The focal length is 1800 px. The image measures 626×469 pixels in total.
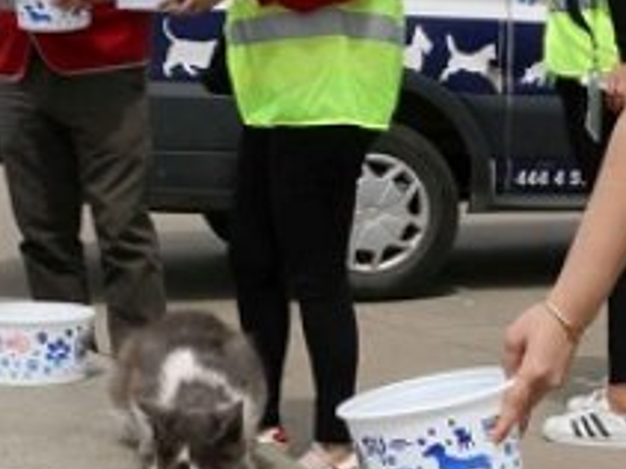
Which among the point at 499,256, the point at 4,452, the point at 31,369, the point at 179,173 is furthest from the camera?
the point at 499,256

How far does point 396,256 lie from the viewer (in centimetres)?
776

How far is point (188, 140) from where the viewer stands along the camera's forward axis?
290 inches

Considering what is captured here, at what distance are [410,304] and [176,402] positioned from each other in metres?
4.49

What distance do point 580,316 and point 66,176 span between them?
9.73ft

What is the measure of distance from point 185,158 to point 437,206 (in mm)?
1121

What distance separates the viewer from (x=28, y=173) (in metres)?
4.99

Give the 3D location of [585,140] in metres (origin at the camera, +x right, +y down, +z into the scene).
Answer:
(0.79, -0.27, 5.19)

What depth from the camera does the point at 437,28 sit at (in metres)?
7.65

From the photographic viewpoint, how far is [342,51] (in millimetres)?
4091

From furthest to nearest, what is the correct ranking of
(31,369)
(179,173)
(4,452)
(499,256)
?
(499,256)
(179,173)
(31,369)
(4,452)

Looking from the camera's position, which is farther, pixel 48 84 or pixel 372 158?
pixel 372 158

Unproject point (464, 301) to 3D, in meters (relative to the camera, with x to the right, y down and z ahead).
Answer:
(0.67, 0.30, 8.01)

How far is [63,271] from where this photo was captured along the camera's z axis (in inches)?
201

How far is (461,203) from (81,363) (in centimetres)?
375

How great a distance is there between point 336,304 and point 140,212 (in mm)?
959

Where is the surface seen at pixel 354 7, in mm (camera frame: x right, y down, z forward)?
(96, -521, 4130)

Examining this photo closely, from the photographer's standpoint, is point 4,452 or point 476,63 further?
point 476,63

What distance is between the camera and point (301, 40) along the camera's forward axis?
13.5 feet

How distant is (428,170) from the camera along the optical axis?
7.67m

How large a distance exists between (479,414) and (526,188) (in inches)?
214

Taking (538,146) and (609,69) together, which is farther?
(538,146)

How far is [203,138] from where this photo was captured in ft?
24.1
